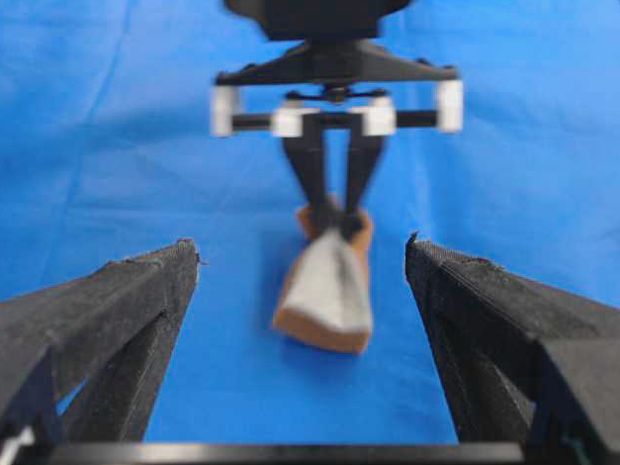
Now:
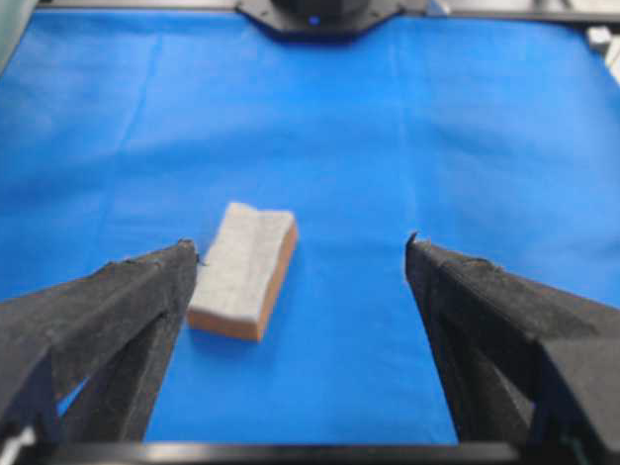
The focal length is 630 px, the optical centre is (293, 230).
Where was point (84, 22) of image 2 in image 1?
out of view
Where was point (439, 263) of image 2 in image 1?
on the gripper
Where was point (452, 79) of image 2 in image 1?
[470, 37]
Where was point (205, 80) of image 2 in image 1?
[188, 37]
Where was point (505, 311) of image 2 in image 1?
on the gripper
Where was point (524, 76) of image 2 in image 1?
[552, 34]
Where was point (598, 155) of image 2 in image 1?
out of view
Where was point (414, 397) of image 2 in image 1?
[425, 421]
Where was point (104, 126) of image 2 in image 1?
[72, 90]
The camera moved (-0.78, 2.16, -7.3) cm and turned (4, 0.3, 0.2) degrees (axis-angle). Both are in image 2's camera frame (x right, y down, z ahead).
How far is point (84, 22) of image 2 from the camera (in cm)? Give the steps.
Same point in image 1: out of view, so can't triangulate
Depth by eye ≈ 77.5 cm
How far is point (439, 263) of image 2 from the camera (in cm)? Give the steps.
Same point in image 1: it moves with the camera, so can't triangulate
Depth by eye ≈ 13.7 cm
